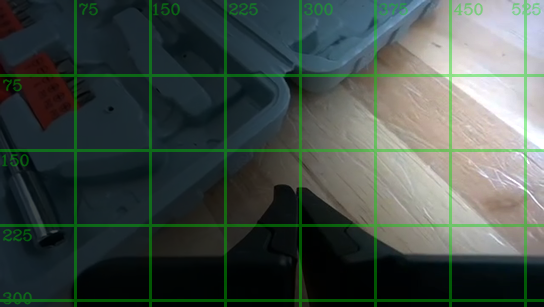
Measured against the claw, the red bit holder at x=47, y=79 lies left.
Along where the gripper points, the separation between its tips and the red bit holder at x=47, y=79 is 4.0 centimetres.
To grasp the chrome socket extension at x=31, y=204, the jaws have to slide left.
